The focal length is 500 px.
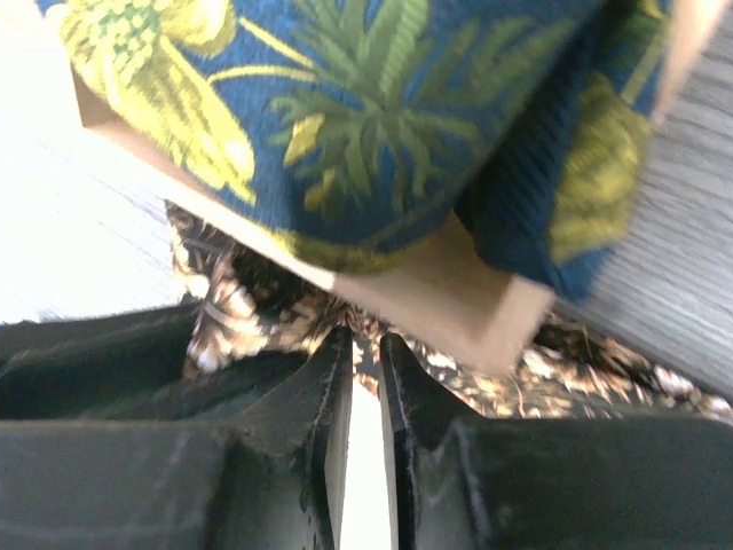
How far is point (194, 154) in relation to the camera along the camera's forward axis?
6.7cm

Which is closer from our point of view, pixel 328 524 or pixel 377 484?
pixel 328 524

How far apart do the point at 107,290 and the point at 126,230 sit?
59 mm

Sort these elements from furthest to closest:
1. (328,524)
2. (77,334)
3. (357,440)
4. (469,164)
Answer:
(357,440) > (77,334) > (328,524) > (469,164)

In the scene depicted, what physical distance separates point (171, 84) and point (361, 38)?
3.0cm

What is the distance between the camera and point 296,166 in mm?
60

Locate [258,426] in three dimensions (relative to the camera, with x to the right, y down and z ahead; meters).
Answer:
(-0.017, 0.023, 0.076)

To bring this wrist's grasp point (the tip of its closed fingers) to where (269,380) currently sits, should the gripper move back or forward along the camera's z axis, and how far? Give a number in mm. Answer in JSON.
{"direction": "back", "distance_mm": 29}

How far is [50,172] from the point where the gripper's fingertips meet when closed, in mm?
187

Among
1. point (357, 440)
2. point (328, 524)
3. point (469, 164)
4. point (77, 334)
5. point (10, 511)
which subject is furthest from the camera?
point (357, 440)

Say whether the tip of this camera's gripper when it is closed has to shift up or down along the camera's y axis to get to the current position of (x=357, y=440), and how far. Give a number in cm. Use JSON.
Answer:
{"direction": "down", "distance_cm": 5.1}

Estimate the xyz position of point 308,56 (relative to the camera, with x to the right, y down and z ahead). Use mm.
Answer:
(-6, -22, 50)

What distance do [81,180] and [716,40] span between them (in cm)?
23.7

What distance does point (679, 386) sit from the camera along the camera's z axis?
0.118 m

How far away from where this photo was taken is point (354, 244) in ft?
0.224

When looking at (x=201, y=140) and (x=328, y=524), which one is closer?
(x=201, y=140)

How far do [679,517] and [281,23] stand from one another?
5.3cm

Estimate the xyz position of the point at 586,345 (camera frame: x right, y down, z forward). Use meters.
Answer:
(0.057, 0.018, 0.126)

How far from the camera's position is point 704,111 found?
0.093 metres

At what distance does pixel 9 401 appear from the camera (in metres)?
0.107

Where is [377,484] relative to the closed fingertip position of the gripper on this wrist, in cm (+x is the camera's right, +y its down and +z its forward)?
(0.6, 7.4, 7.2)

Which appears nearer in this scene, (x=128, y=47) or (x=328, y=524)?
(x=128, y=47)

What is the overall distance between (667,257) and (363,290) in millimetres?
70

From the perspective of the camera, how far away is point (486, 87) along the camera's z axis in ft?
0.152

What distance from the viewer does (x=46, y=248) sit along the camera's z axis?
0.282 meters

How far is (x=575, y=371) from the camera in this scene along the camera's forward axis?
0.123 metres
